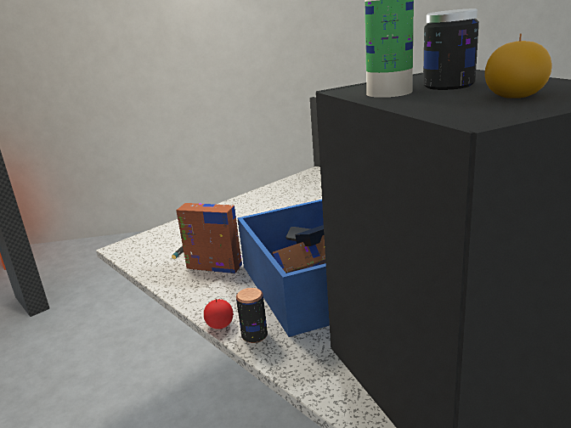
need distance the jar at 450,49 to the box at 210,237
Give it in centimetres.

91.9

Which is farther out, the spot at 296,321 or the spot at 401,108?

spot at 296,321

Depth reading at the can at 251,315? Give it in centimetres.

119.2

